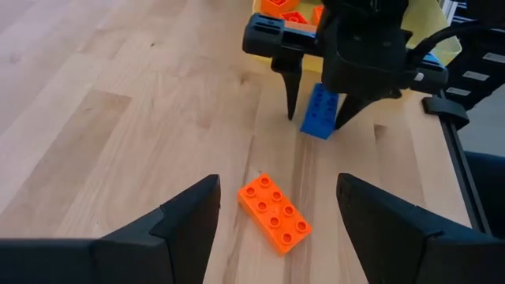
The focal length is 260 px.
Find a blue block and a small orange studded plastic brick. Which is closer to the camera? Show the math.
Blue block: pixel (318, 125), depth ≈ 27.3 cm
Small orange studded plastic brick: pixel (272, 211), depth ≈ 21.5 cm
Compare the depths: 21.5 < 27.3
Answer: small orange studded plastic brick
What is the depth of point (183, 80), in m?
0.306
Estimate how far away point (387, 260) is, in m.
0.072
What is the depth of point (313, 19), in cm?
38.4
